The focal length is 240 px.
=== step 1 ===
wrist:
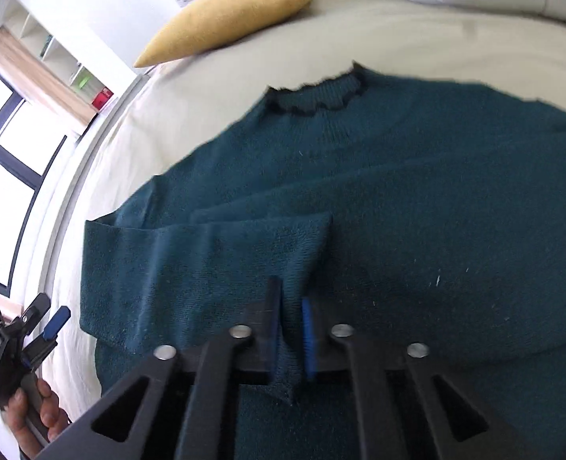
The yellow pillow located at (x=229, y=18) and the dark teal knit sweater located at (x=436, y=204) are 44.0 centimeters apart.
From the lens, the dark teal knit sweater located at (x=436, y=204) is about 11.6 centimeters away.
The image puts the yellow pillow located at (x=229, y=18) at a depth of 30.3 centimeters.
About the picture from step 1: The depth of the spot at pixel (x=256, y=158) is 19.0 centimeters.
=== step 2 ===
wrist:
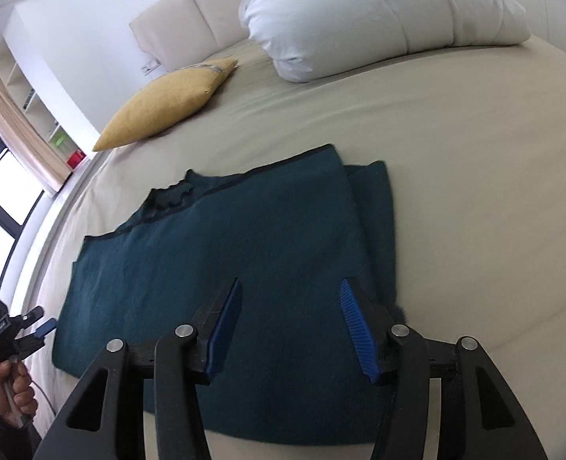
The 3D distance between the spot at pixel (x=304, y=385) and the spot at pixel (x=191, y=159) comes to 32.7 centimeters.
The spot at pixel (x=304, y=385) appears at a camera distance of 12.4 centimeters.
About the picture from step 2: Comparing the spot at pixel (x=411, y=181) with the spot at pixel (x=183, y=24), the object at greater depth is the spot at pixel (x=183, y=24).
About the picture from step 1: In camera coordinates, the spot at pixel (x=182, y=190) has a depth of 21.9 centimeters.
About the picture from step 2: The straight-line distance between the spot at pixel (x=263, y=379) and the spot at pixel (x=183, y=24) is 180.5 centimeters.
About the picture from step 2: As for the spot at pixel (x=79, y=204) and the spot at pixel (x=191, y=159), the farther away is the spot at pixel (x=79, y=204).
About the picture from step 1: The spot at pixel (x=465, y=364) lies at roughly 8.1 centimeters from the camera.
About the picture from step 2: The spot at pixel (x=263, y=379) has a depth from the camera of 13.5 centimeters.
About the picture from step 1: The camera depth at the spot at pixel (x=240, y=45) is 35.0 centimeters.
